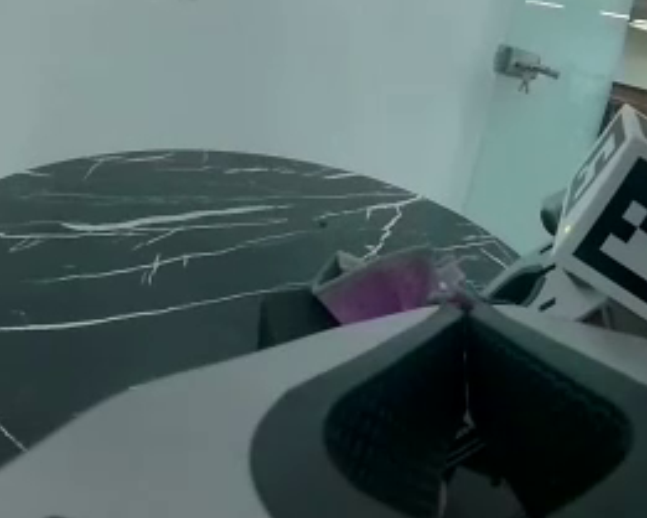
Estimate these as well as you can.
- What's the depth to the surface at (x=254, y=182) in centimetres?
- around 65.6 centimetres
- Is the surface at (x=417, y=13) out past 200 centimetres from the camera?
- nope
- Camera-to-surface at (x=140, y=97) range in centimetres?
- around 66.5 centimetres
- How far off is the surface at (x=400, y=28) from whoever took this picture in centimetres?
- around 72.7 centimetres
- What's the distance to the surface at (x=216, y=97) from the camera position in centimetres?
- around 71.1 centimetres
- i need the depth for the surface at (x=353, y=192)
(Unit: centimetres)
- around 67.5 centimetres
